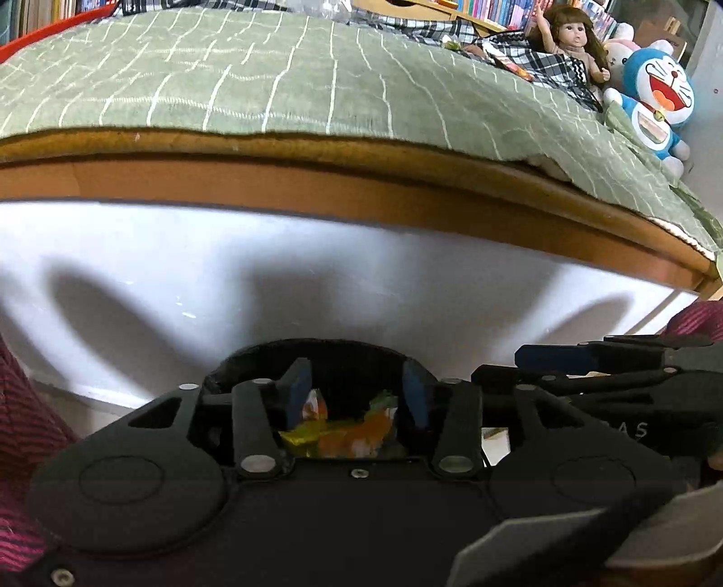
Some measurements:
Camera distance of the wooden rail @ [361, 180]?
Approximately 183 millimeters
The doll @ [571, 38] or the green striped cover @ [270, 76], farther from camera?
The doll
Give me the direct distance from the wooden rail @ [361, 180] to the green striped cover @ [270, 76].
Approximately 79 millimeters
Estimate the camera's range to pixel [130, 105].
Approximately 124 millimeters
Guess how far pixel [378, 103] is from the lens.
Approximately 158 millimeters
